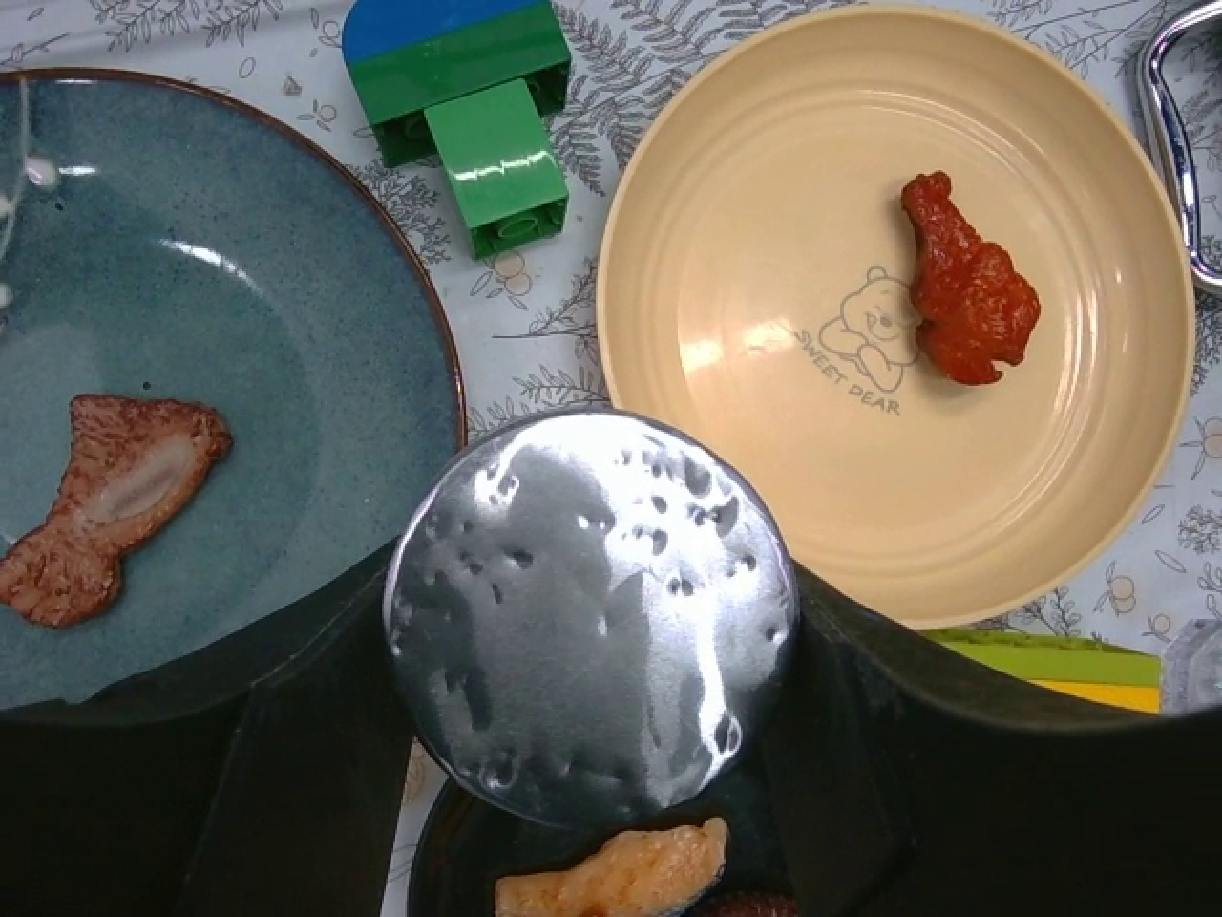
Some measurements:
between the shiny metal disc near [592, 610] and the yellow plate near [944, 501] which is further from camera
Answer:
the yellow plate
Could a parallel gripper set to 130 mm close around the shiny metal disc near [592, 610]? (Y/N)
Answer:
Y
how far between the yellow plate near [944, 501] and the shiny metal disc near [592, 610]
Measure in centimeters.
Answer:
roughly 19.8 cm
